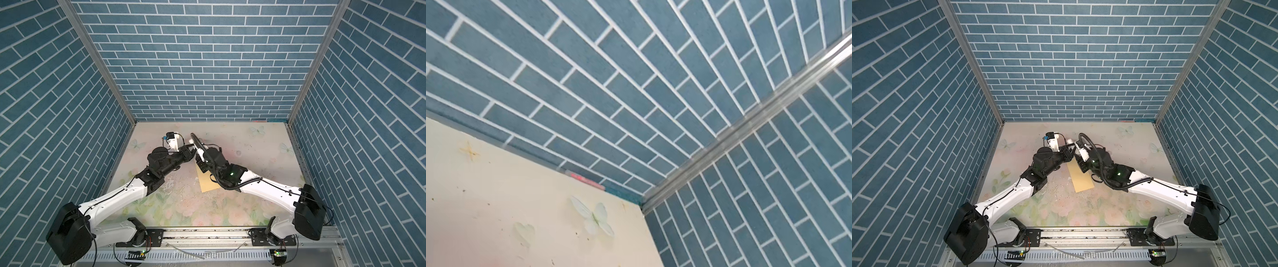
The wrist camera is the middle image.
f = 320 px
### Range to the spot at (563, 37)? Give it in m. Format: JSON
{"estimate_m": 0.514}

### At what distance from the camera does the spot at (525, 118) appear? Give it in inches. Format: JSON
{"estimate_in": 22.9}

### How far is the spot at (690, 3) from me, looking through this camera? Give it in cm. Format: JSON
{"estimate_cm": 55.3}

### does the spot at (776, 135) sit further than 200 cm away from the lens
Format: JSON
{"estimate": false}

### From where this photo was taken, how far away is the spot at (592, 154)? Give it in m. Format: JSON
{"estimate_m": 0.706}

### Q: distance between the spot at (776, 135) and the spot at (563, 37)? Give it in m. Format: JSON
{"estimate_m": 0.517}

